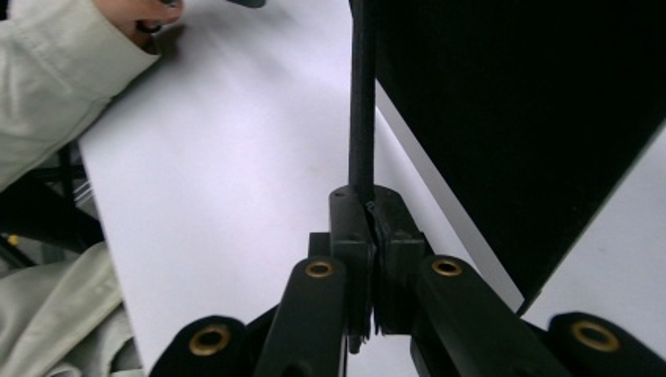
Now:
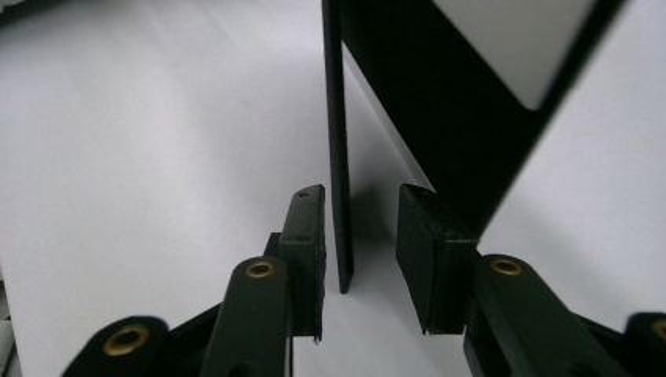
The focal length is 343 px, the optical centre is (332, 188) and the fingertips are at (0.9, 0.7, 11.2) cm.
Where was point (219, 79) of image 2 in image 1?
[287, 143]
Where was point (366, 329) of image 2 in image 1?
out of view
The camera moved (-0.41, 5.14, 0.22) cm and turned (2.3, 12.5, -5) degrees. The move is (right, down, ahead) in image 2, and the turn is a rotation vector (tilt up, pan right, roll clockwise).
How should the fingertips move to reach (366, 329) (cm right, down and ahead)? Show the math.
Same point in image 1: out of view, so can't triangulate
Depth by eye ≈ 16.2 cm
Right of the camera = (x − centre x) × depth / focal length = (366 − 332) × 16.2 / 343 = 1.6 cm
Down from the camera = (y − centre y) × depth / focal length = (329 − 188) × 16.2 / 343 = 6.7 cm
From the fingertips = (right, down, depth) − fingertips = (1.6, 6.7, 16.2) − (0.9, 0.7, 11.2) = (0.7, 6.0, 5.0) cm
Between the fingers? no
